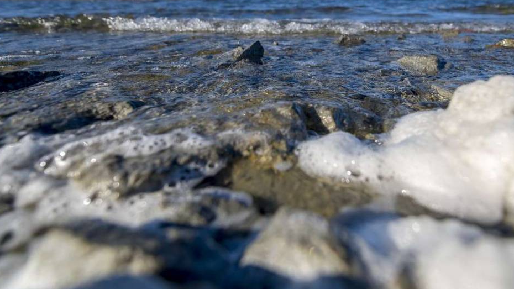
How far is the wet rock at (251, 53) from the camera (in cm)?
118.1
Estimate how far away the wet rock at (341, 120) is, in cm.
65.8
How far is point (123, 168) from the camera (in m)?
0.503
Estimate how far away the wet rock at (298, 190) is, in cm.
48.5
